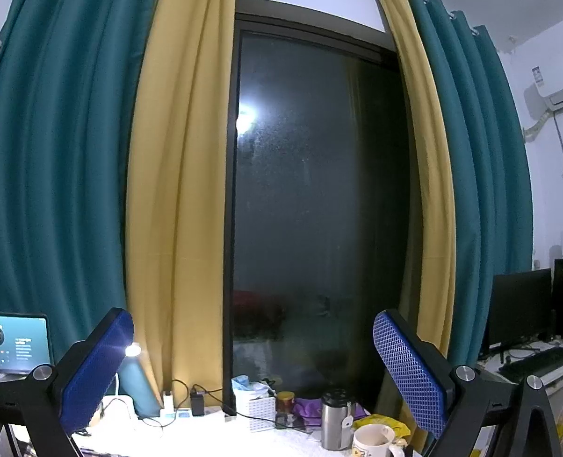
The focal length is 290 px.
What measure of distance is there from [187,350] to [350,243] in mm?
630

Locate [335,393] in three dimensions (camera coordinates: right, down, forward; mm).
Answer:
(138, 395, 603)

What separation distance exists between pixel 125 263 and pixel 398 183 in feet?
3.185

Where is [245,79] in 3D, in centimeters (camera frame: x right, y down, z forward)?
(-11.5, -51.9, 89.8)

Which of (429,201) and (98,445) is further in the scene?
(429,201)

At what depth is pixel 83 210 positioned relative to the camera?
0.626 meters

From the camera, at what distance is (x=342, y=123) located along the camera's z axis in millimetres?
1000

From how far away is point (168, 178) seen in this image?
0.687 meters

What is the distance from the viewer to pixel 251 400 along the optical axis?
66.6cm

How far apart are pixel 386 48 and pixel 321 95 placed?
498mm

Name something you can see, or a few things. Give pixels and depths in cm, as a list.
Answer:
- steel travel tumbler (334, 420): 56.4 cm
- cream ceramic mug (371, 446): 47.5 cm

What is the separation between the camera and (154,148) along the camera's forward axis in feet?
2.066

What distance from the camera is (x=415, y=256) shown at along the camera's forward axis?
880mm

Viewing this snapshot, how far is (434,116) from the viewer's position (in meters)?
0.793

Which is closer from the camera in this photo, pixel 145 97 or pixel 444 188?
pixel 145 97

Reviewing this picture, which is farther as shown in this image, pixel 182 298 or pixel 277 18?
pixel 277 18

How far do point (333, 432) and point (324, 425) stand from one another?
0.030m

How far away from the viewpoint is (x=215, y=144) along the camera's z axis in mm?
677
